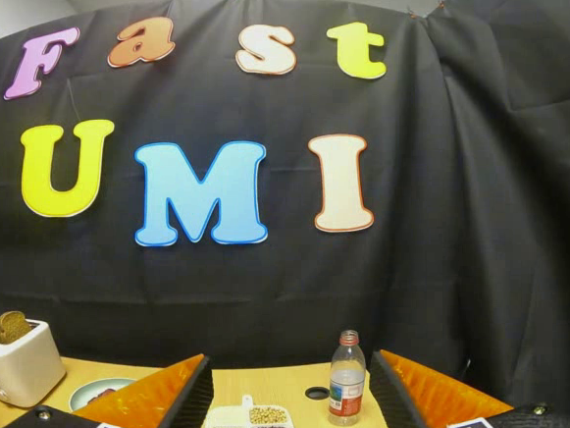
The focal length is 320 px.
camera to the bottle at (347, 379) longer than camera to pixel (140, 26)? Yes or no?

no

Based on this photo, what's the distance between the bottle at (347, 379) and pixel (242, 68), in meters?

Estimated: 0.941 meters.

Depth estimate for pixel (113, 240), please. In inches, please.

The camera is 30.1 inches from pixel (113, 240).

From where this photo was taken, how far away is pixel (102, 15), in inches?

About 30.6 inches from the camera.

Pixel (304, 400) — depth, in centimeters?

Close to 52.9 centimeters.

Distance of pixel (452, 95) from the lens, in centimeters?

I'd estimate 88.0 centimeters.

